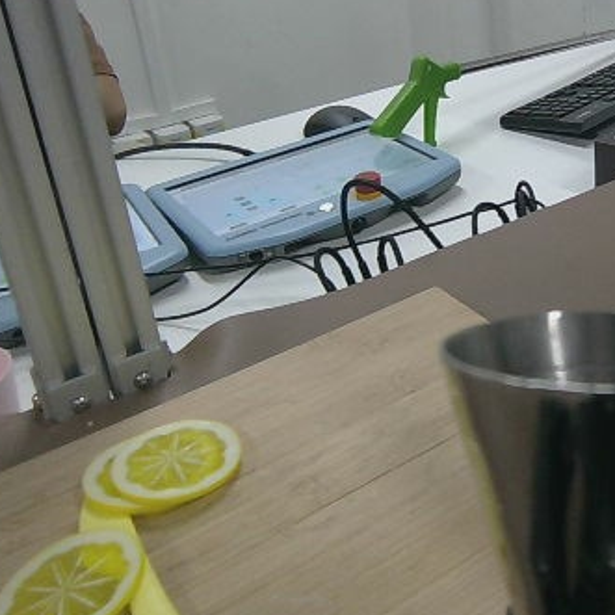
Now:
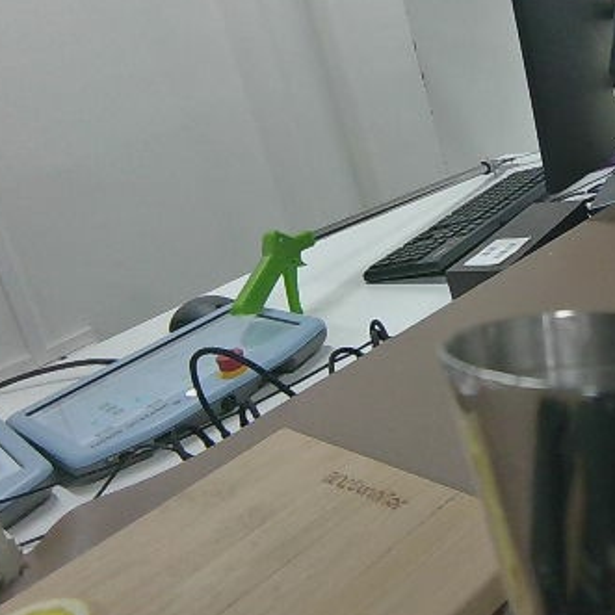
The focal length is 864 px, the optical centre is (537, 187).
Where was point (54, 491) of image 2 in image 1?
[187, 275]
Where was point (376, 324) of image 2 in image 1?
[523, 185]
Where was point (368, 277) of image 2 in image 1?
[505, 123]
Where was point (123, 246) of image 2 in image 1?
[256, 26]
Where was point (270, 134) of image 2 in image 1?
out of view
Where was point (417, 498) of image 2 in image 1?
hidden
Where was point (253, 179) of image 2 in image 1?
out of view
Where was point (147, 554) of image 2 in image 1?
[296, 393]
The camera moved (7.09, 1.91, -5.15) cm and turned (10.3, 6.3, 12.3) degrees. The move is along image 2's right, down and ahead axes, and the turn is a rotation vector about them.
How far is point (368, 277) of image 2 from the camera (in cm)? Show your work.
Same point in image 1: (505, 123)
Lens distortion: small
Without the rotation = (505, 123) rotated by (-10.3, -6.3, -12.3) degrees = (413, 297)
Shift in x = 413 − 368 = 45 px
Pixels from centre = 413 − 537 = -124 px
Depth = (focal length × move right − pixels from centre × move ahead) / shift = (864 × 7.09 − (-124) × (-5.15)) / 45 = (6125.76 − 638.6) / 45 = 5487.16 / 45 = 121.9 cm
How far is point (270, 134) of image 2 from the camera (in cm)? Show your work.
Same point in image 1: out of view, so can't triangulate
Depth by eye ≈ 281.3 cm
